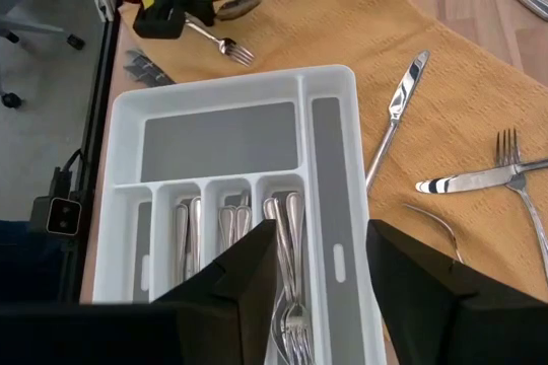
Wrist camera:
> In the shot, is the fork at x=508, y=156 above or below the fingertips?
above
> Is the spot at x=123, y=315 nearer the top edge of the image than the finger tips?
no
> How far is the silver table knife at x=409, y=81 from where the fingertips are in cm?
approx. 36.7 centimeters
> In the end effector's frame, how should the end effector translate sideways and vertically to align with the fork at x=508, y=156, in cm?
right by 23.8 centimeters, then down by 4.9 centimeters
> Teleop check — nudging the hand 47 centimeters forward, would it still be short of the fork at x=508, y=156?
no
